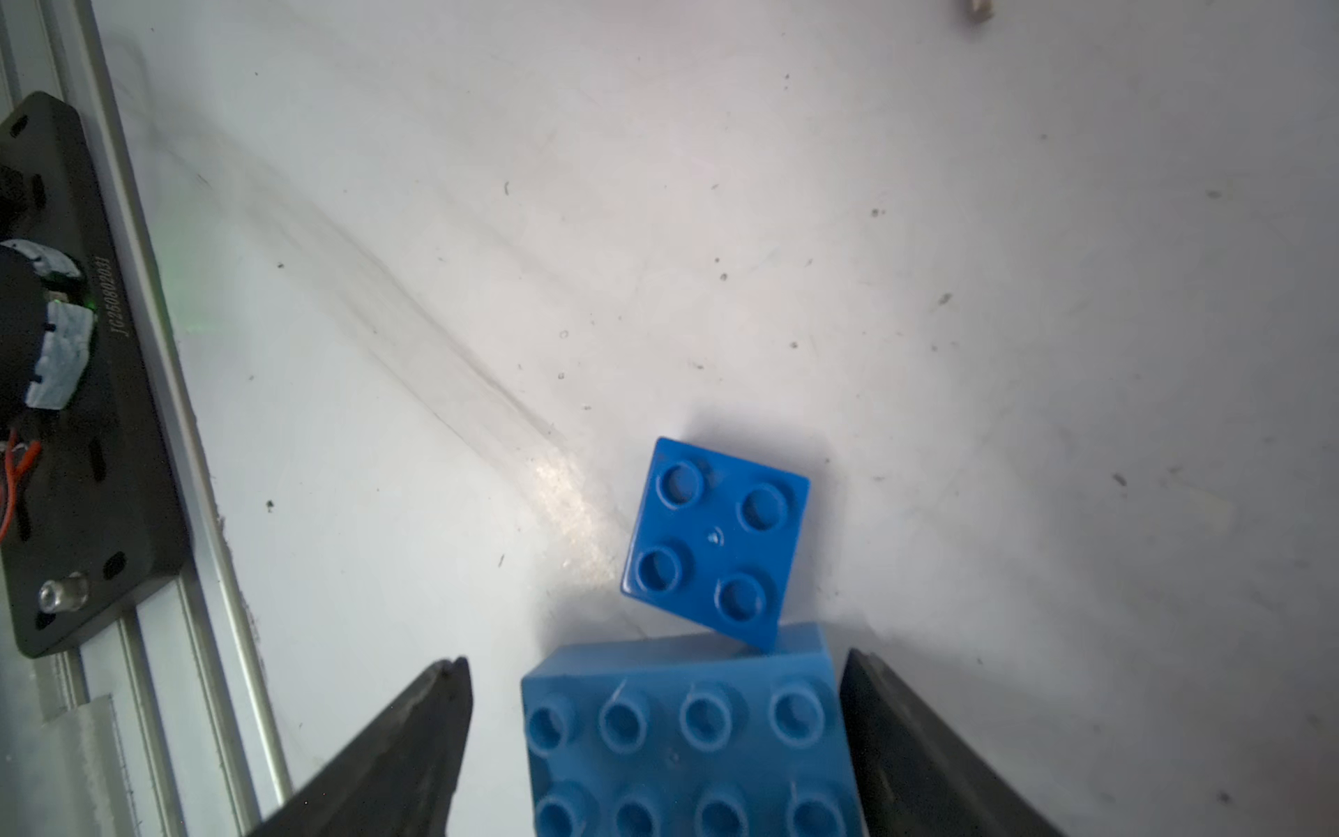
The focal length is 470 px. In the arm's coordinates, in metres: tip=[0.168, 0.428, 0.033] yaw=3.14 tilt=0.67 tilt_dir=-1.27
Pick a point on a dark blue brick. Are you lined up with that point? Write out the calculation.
Dark blue brick: at (715, 540)
Spot straight below the gripper: (654, 686)
Offset right in the picture ≈ 0.014 m
Offset up in the picture ≈ 0.028 m
Picture right, in the arm's axes = (cos(yaw), sin(yaw)) = (cos(3.14), sin(3.14)) = (-1.000, 0.002)
Picture up, in the arm's axes = (-sin(yaw), cos(yaw)) = (-0.002, -1.000)
Move = offset right * picture right + offset up * picture up = 0.014 * (-1.000, 0.002) + 0.028 * (-0.002, -1.000) = (-0.014, -0.028) m
New position = tip + move = (0.168, 0.428) + (-0.014, -0.028) = (0.154, 0.400) m
Length of the move = sqrt((-0.014)^2 + (-0.028)^2) = 0.031 m
Lined up (within 0.02 m)? 0.031 >= 0.02, so no
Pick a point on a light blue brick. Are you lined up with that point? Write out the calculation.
Light blue brick: at (687, 731)
Spot straight below the gripper: (654, 686)
Offset right in the picture ≈ 0.009 m
Offset up in the picture ≈ -0.002 m
Picture right, in the arm's axes = (cos(yaw), sin(yaw)) = (cos(3.14), sin(3.14)) = (-1.000, 0.002)
Picture up, in the arm's axes = (-sin(yaw), cos(yaw)) = (-0.002, -1.000)
Move = offset right * picture right + offset up * picture up = 0.009 * (-1.000, 0.002) + (-0.002) * (-0.002, -1.000) = (-0.009, 0.002) m
New position = tip + move = (0.168, 0.428) + (-0.009, 0.002) = (0.159, 0.430) m
Length of the move = sqrt((-0.009)^2 + 0.002^2) = 0.009 m
Lined up (within 0.02 m)? 0.009 < 0.02, so yes
